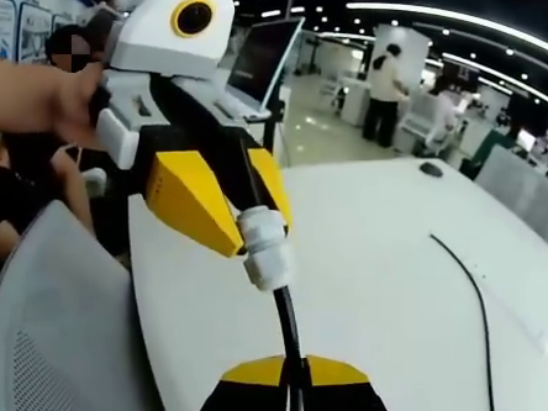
Q1. What's the physical length of the gland at pixel (264, 247)? Tell me briefly.
A1. Probably 0.032 metres.

Q2. How wide is the gland at pixel (264, 247) where the fingers would close on it? Tell me briefly.
A2. Somewhere near 0.016 metres.

